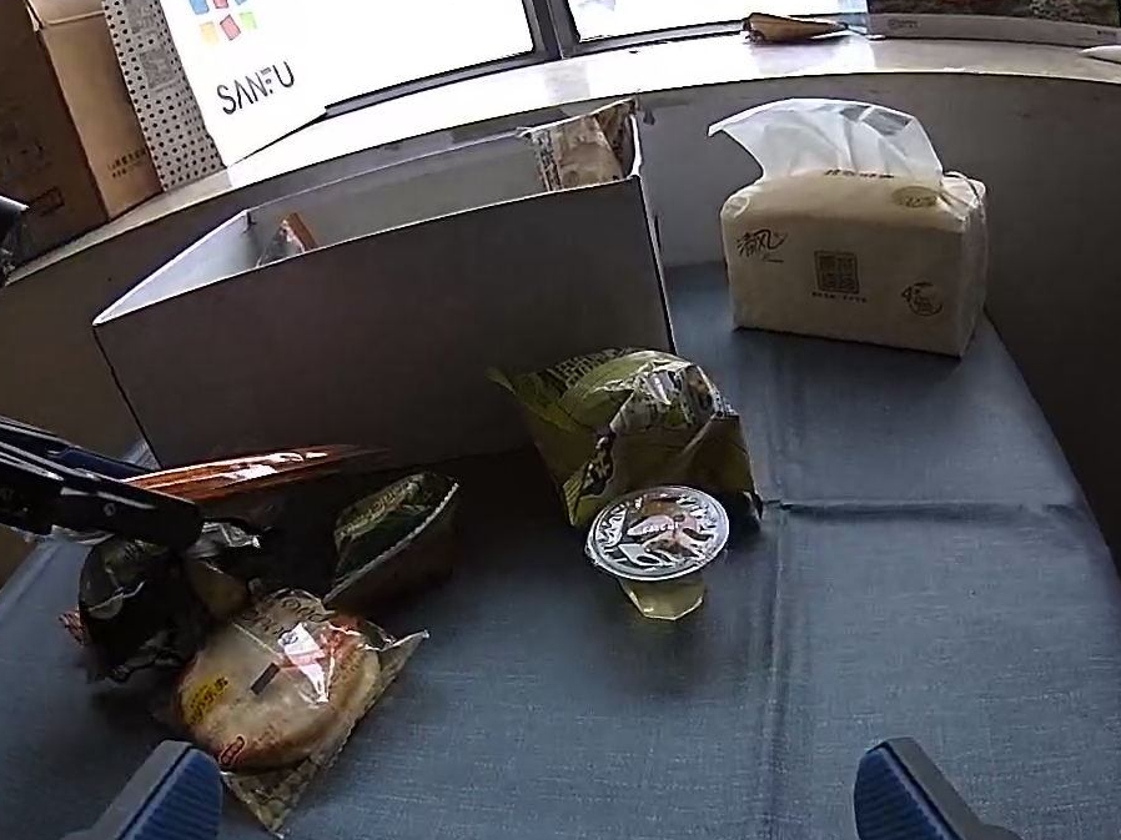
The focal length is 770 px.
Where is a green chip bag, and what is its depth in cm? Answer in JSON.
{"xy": [644, 426], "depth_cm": 27.5}
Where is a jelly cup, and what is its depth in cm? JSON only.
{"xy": [658, 541], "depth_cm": 25.0}
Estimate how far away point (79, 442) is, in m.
0.830
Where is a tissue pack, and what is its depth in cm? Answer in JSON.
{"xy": [855, 265], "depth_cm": 34.7}
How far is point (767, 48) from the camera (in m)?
0.616
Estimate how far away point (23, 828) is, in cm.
24.5
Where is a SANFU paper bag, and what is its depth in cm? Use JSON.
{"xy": [221, 28], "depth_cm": 80.6}
